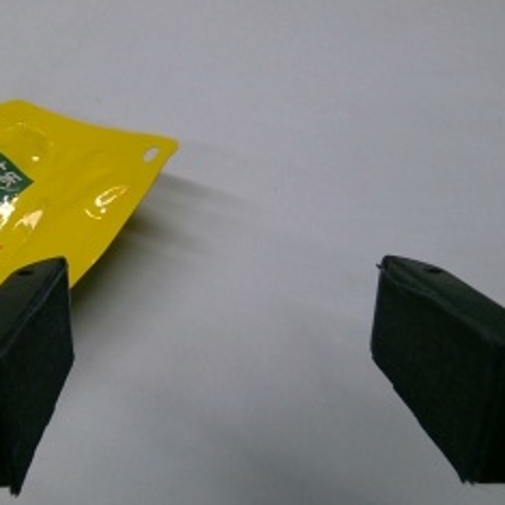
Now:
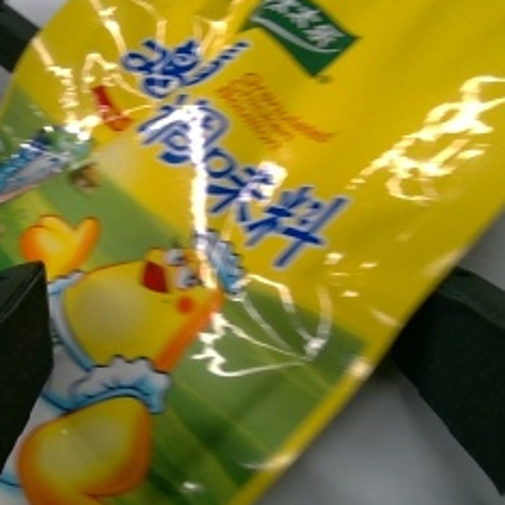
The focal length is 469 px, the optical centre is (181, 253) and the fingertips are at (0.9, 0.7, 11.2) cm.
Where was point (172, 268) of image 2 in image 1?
out of view
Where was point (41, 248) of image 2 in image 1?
out of view
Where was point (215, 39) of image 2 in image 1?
out of view
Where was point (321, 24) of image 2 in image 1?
[8, 171]
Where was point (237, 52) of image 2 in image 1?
out of view
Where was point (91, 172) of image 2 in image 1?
out of view
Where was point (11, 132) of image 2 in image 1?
out of view
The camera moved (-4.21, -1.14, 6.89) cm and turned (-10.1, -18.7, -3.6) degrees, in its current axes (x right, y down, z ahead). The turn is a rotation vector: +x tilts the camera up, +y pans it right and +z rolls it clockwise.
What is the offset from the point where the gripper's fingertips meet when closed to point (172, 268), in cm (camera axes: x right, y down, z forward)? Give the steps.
In image 1: out of view, so can't triangulate
Estimated depth ≈ 11.4 cm
Right of the camera = (x − centre x) × depth / focal length = (172 − 181) × 11.4 / 469 = -0.2 cm
Down from the camera = (y − centre y) × depth / focal length = (268 − 253) × 11.4 / 469 = 0.4 cm
From the fingertips = (right, down, depth) − fingertips = (-0.2, 0.4, 11.4) − (0.9, 0.7, 11.2) = (-1.1, -0.3, 0.2) cm
If I closed now, would that point be between the fingertips? yes
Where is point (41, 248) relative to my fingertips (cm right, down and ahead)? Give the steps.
In image 1: out of view, so can't triangulate
Estimated depth ≈ 13.0 cm
Right of the camera = (x − centre x) × depth / focal length = (41 − 181) × 13.0 / 469 = -3.9 cm
Down from the camera = (y − centre y) × depth / focal length = (248 − 253) × 13.0 / 469 = -0.1 cm
From the fingertips = (right, down, depth) − fingertips = (-3.9, -0.1, 13.0) − (0.9, 0.7, 11.2) = (-4.8, -0.8, 1.8) cm
If I closed now, would that point be between the fingertips? no
